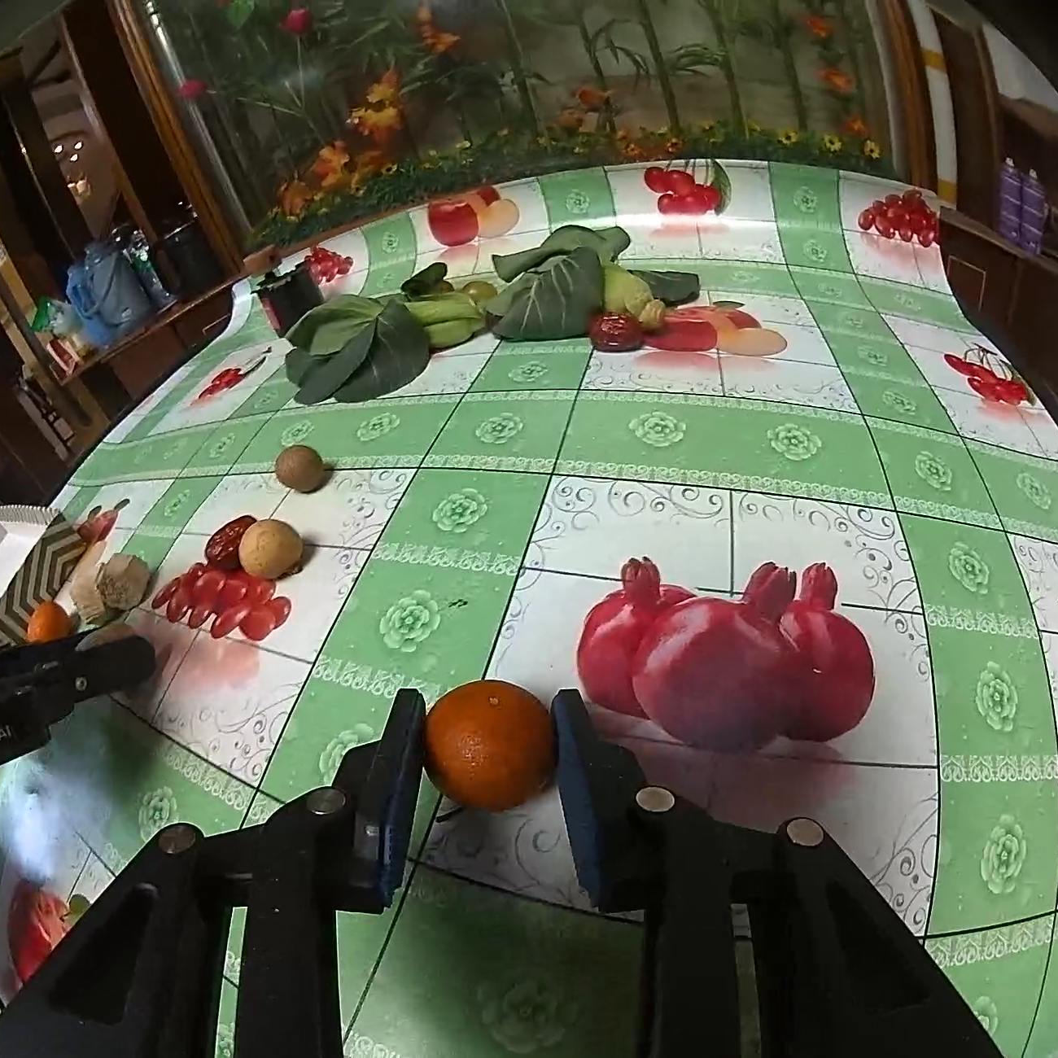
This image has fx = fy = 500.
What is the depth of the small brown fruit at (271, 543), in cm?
19.2
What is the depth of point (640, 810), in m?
0.072
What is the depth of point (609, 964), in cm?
8.6
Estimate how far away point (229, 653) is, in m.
0.173
